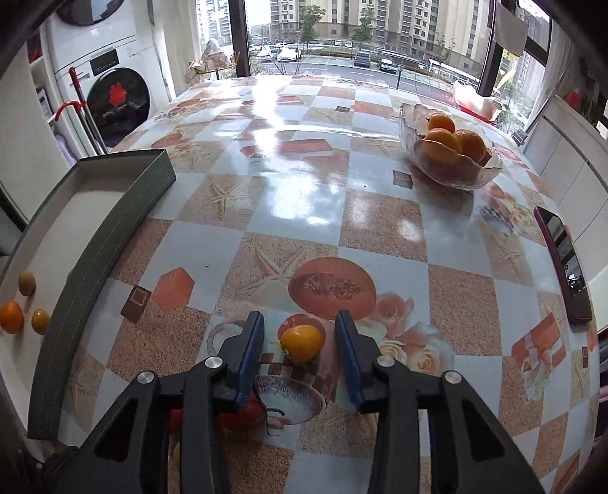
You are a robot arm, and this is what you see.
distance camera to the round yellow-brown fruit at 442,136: 155 mm
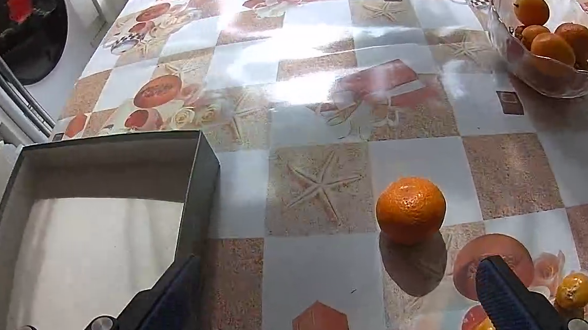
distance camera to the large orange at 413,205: 157 mm
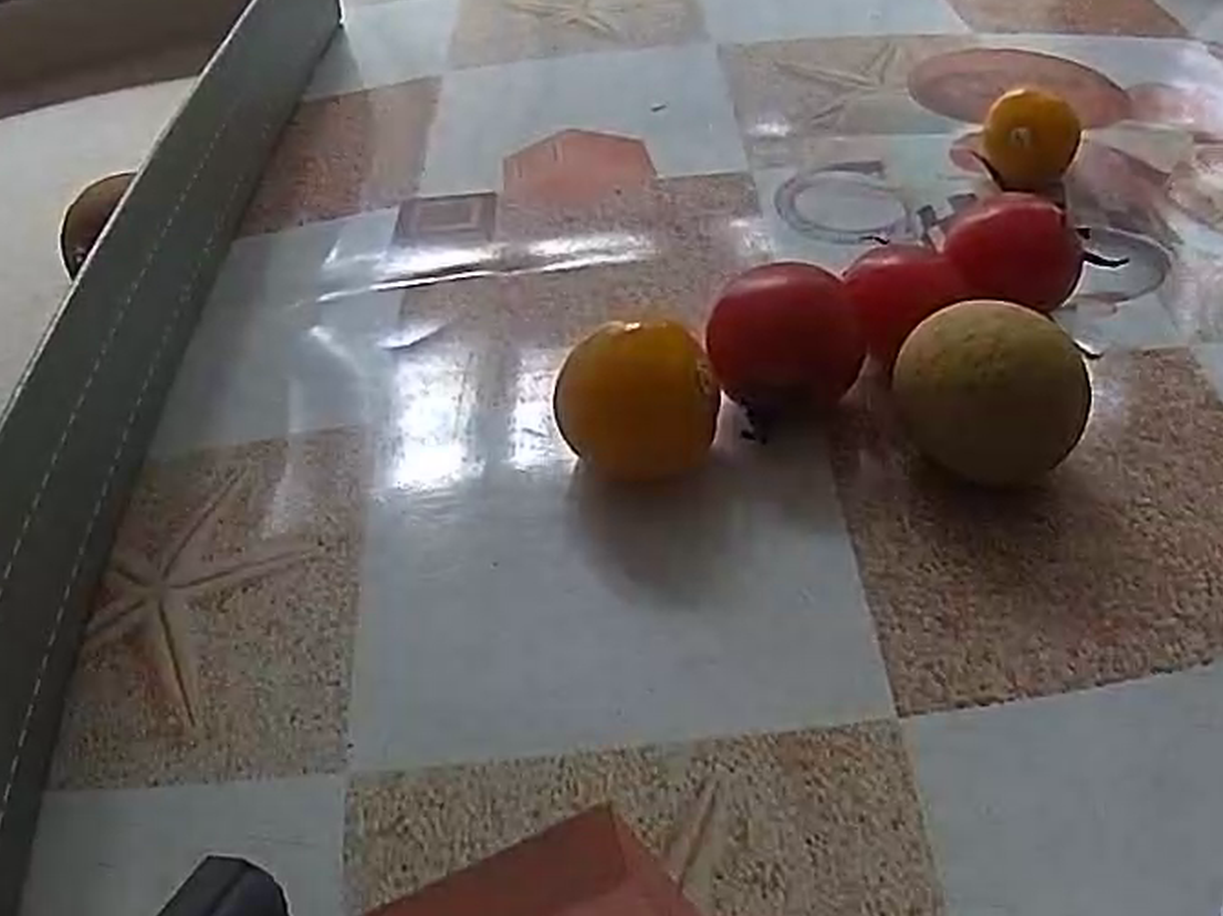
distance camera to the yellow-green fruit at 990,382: 144 mm
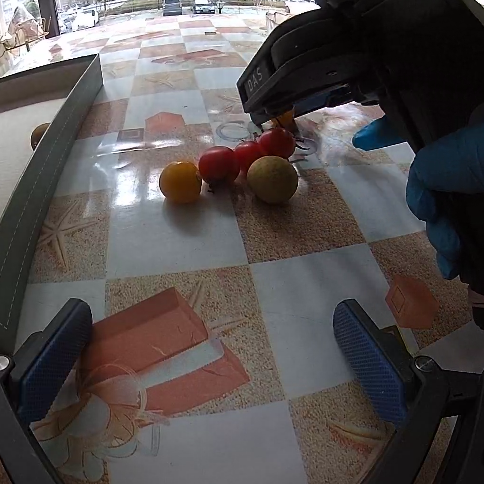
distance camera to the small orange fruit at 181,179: 146 mm
